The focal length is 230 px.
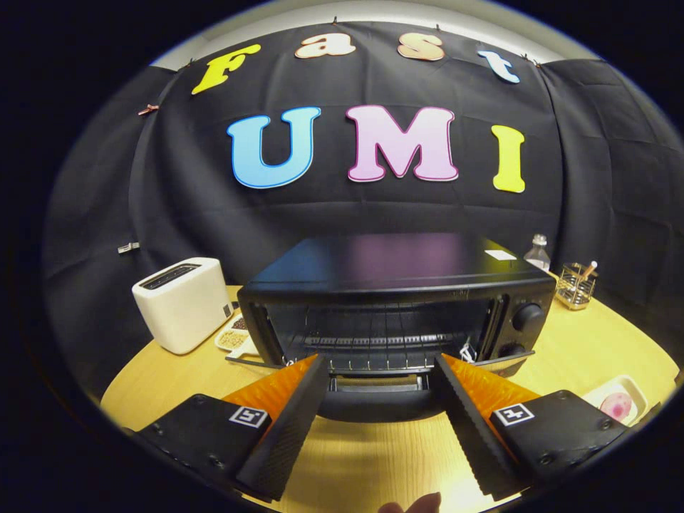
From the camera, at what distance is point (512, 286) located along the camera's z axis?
0.600ft

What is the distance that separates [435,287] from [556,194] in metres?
0.986

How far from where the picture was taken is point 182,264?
0.474m

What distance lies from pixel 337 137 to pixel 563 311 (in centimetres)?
83.3

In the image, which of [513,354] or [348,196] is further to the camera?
[348,196]

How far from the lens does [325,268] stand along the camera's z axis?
270 mm

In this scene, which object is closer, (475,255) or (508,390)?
(508,390)

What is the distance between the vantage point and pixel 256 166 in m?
0.681

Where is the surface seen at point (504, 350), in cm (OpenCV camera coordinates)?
(19.2, 13.0, 20.9)

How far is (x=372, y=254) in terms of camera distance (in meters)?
0.307

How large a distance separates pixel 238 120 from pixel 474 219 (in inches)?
36.65

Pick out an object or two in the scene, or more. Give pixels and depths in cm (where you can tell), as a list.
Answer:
- black toaster oven (401,285): 20.5 cm
- wire holder (576,285)
- clear bottle (538,253)
- white slot toaster (182,303): 37.2 cm
- round wooden table (600,349)
- wire rack (380,341)

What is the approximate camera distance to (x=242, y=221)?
0.732 meters

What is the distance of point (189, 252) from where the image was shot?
76.2cm

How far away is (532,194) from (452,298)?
849 mm

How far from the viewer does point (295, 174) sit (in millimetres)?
689

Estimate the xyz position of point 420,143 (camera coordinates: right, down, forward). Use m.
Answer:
(0.233, -0.421, 0.638)

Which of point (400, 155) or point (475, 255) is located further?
point (400, 155)
